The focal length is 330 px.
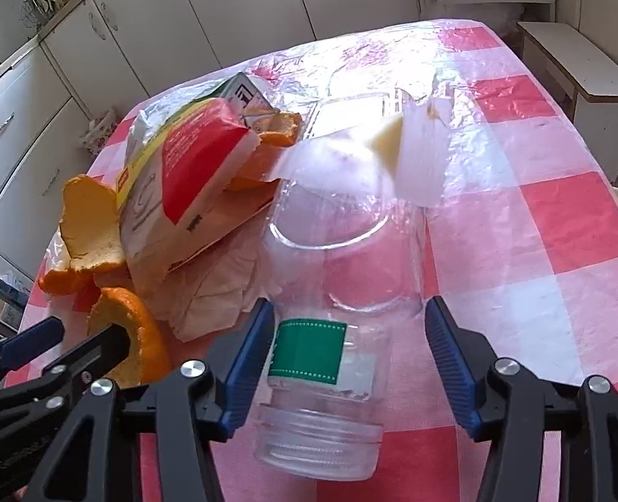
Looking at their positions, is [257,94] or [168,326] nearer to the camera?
[168,326]

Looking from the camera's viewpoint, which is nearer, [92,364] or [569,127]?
[92,364]

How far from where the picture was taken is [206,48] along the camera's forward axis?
3.221 feet

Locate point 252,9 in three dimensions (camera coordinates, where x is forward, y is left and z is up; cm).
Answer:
(85.4, 21.5, 78.6)

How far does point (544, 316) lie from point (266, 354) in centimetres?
11.2

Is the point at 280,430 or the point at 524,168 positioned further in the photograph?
the point at 524,168

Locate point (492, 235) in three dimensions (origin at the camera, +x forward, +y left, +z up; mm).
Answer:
(139, -88, 7)

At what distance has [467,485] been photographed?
0.288ft

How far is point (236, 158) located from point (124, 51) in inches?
51.67

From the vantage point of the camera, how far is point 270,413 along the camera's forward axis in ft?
0.301

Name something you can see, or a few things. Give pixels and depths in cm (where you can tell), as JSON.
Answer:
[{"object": "food bag", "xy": [181, 183], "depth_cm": 13.6}, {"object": "clear plastic jar", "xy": [333, 321]}, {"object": "yellow scrap", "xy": [388, 139]}]

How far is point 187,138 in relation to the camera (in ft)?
0.474

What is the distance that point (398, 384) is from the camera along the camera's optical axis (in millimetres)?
121

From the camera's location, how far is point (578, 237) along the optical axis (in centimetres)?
11.8

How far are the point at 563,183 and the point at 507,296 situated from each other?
79mm

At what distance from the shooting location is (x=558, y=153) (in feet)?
0.479

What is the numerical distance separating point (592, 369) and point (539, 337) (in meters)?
0.029

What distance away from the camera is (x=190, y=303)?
157mm
